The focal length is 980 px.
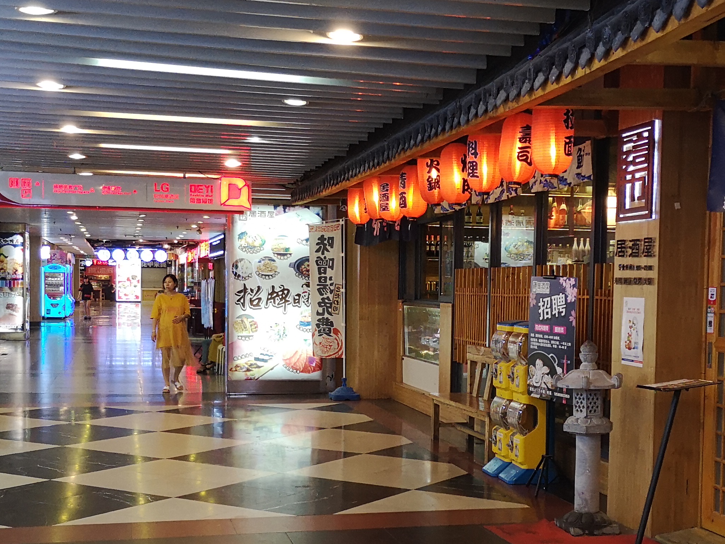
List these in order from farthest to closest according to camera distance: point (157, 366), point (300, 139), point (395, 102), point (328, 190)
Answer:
point (157, 366) → point (328, 190) → point (300, 139) → point (395, 102)

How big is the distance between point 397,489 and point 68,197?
617cm

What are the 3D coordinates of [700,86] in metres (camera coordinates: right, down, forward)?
(2.07, -1.13, 6.00)

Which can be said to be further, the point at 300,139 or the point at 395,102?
the point at 300,139

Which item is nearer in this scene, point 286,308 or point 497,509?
point 497,509

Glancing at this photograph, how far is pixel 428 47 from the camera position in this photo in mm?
6376

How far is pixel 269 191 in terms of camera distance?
15.3 m

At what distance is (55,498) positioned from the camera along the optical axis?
24.0 feet

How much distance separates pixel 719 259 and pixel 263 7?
3.15 m

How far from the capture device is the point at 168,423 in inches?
436

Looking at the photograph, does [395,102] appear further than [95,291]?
No

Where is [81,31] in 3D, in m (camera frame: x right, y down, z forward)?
(-1.69, -1.45, 6.17)

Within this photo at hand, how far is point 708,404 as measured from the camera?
20.2 feet

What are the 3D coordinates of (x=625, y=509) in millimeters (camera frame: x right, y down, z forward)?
(1742, 1568, 6332)

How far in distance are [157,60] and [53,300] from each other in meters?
33.8

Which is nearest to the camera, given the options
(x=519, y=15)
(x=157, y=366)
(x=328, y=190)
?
(x=519, y=15)

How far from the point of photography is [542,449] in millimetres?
7728

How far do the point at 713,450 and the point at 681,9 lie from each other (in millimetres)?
3078

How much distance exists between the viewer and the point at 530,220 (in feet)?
29.2

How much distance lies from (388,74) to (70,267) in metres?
37.0

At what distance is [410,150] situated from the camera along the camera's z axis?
28.2 ft

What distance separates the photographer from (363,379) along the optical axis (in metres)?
13.3

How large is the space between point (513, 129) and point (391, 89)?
4.28 ft
